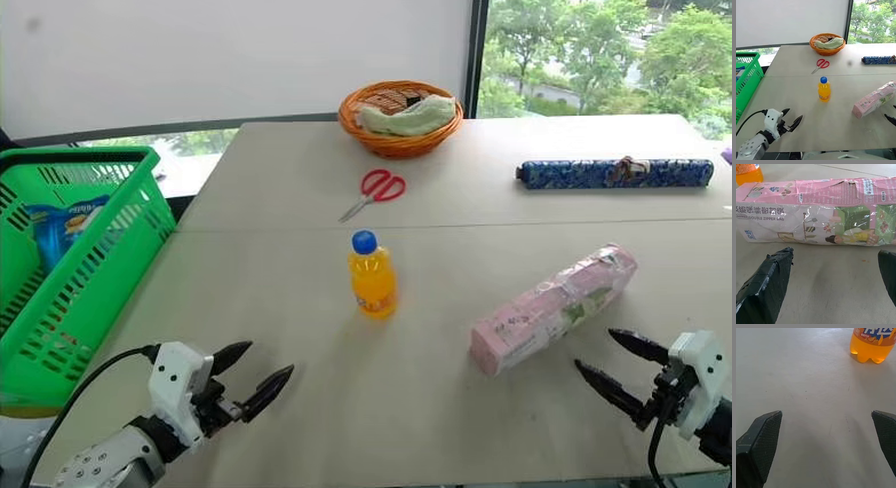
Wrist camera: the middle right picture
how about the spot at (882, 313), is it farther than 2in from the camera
yes

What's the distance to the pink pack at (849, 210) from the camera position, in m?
0.131m

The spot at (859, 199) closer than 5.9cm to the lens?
no

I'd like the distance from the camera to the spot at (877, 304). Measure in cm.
11.5cm

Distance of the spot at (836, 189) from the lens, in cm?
14.1cm

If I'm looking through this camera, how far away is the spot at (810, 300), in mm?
126mm

